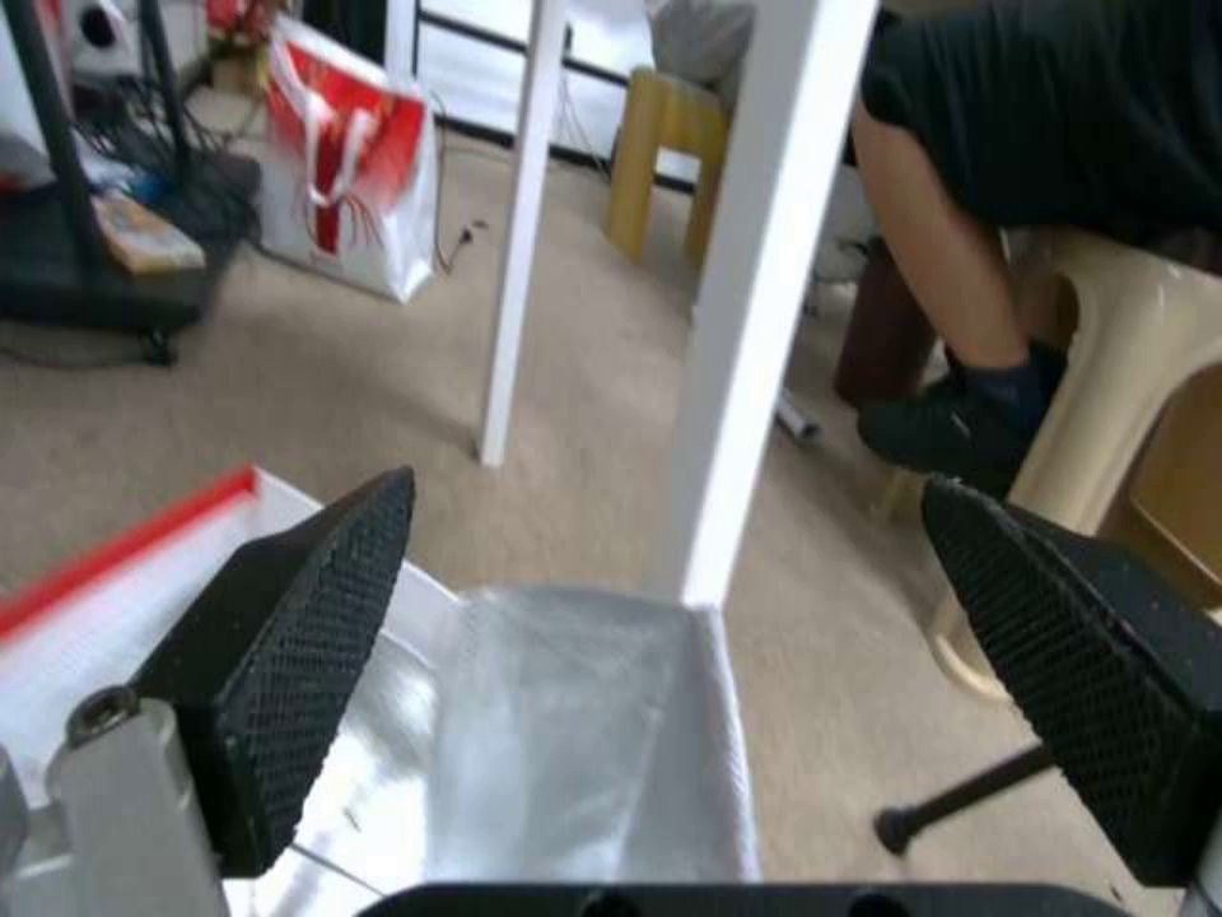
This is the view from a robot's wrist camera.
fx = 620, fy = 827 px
Query: I'm about to grab the bag at pixel [350, 173]. How wide is it in meters? Number only.
Result: 0.30
Query: How far does the camera sit from the bag at pixel [350, 173] in meters? Number only.
Result: 1.12
Query: What is the depth value of the beige stool at pixel [672, 112] in meters? Number only.
Result: 1.81
